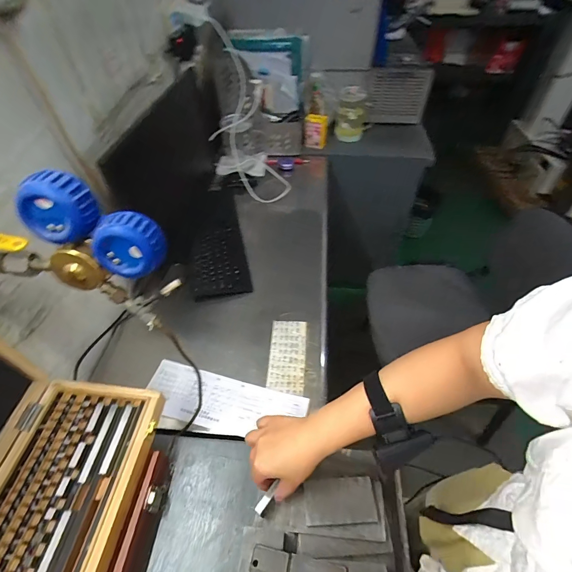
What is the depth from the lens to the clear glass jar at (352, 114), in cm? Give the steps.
Edge pixels: (354, 85), (347, 142)
Physical span across the line of sight ≈ 22.5 cm
Apparent span = sqrt((354 - 347)^2 + (142 - 85)^2) = 57 px
Focal length ≈ 340 px
Distance = focal length * physical span / apparent span = 340 * 22.5 / 57 = 134.2 cm
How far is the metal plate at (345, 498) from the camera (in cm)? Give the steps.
Edge pixels: (304, 504), (375, 499)
Physical span across the line of sight ≈ 9.3 cm
Apparent span = sqrt((375 - 304)^2 + (504 - 499)^2) = 71 px
Distance = focal length * physical span / apparent span = 340 * 9.3 / 71 = 44.5 cm
